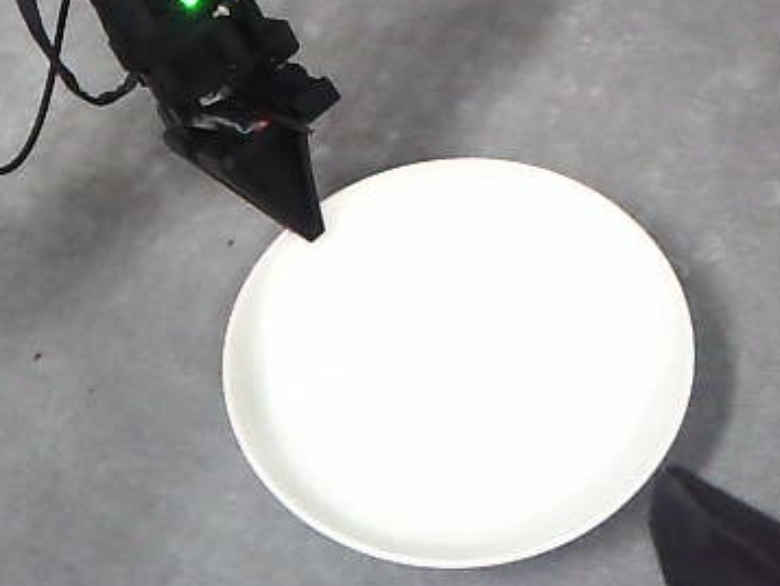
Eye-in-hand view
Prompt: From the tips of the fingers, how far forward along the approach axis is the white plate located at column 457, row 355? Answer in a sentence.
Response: The fingertips would draw level with the white plate located at column 457, row 355 after a forward move of 0.31 meters.

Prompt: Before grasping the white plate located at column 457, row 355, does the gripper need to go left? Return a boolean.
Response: False

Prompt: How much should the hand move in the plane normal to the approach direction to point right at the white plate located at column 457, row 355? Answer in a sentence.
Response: In the tool frame, pointing the fingers straight at the white plate located at column 457, row 355 calls for a shift of 0.08 meters right and 0.14 meters down.

